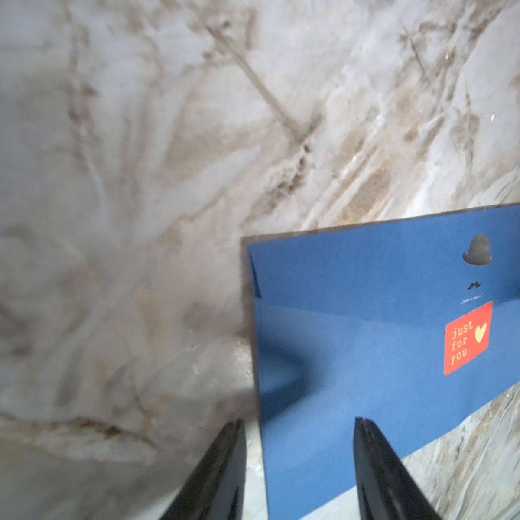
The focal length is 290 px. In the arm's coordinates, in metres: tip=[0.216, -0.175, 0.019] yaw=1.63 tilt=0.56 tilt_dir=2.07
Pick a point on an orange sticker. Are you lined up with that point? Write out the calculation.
Orange sticker: pixel (469, 331)
Going straight down, the gripper lands at: (288, 416)
Error right in the image: about 0.100 m
Error up in the image: about 0.008 m
Image right, in the arm's axes = (cos(yaw), sin(yaw)) = (cos(1.63), sin(1.63)) = (-0.059, 0.998)
Image up, in the arm's axes = (-sin(yaw), cos(yaw)) = (-0.998, -0.059)
Move = error right * image right + error up * image up = 0.100 * (-0.059, 0.998) + 0.008 * (-0.998, -0.059) = (-0.014, 0.099) m
Target = tip + move = (0.216, -0.175) + (-0.014, 0.099) = (0.202, -0.076) m
Length of the move = sqrt((-0.014)^2 + 0.099^2) = 0.100 m
Lined up (within 0.02 m)? 0.100 >= 0.02, so no
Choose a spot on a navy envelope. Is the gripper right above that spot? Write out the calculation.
Navy envelope: pixel (362, 293)
Going straight down, the gripper lands at: (288, 416)
Error right in the image: about 0.029 m
Error up in the image: about 0.037 m
Image right, in the arm's axes = (cos(yaw), sin(yaw)) = (cos(1.63), sin(1.63)) = (-0.059, 0.998)
Image up, in the arm's axes = (-sin(yaw), cos(yaw)) = (-0.998, -0.059)
Move = error right * image right + error up * image up = 0.029 * (-0.059, 0.998) + 0.037 * (-0.998, -0.059) = (-0.039, 0.027) m
Target = tip + move = (0.216, -0.175) + (-0.039, 0.027) = (0.177, -0.148) m
Length of the move = sqrt((-0.039)^2 + 0.027^2) = 0.047 m
Lined up (within 0.02 m)? 0.047 >= 0.02, so no
